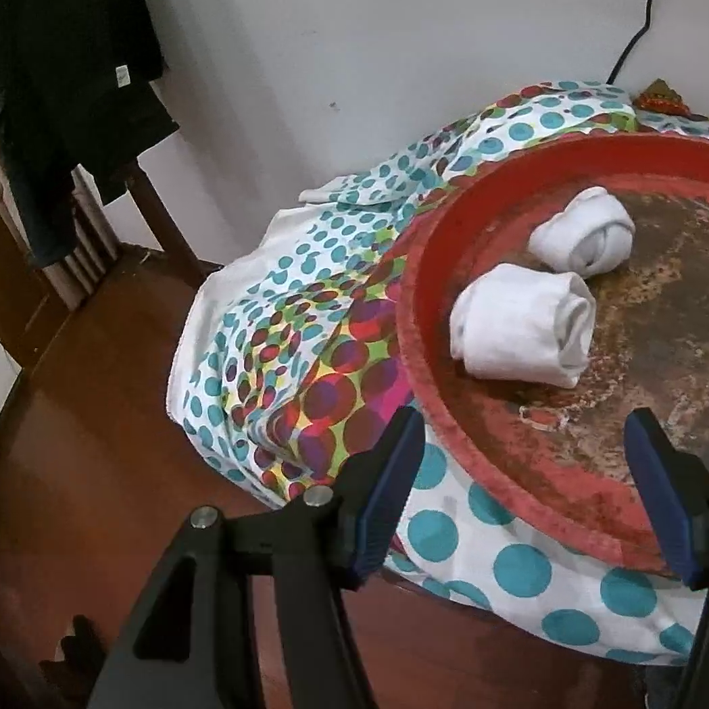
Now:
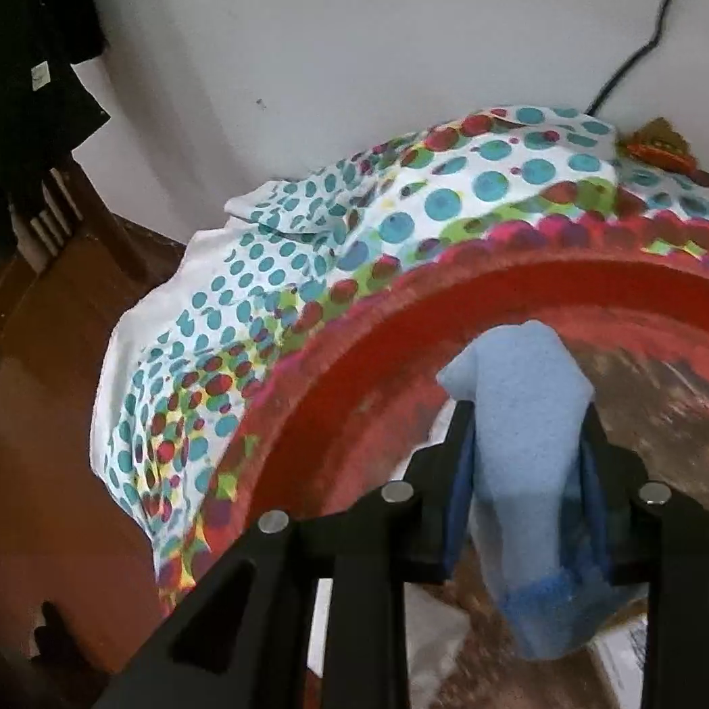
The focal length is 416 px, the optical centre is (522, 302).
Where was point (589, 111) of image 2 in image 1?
[608, 82]
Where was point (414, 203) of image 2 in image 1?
[500, 132]
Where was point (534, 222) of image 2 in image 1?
[586, 131]
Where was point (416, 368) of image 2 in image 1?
[521, 209]
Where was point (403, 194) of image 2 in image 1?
[489, 131]
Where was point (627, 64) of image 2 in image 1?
[630, 44]
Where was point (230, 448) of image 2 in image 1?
[377, 270]
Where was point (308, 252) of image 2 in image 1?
[388, 216]
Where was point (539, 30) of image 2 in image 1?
[567, 27]
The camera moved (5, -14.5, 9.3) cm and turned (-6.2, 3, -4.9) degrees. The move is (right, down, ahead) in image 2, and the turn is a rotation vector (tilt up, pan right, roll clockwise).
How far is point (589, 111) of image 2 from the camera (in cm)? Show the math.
Match in image 1: (608, 82)
Lens distortion: too large to triangulate
Depth by eye ≈ 34.4 cm
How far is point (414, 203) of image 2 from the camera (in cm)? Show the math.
Match in image 1: (500, 132)
Lens distortion: too large to triangulate
Depth by eye ≈ 27.7 cm
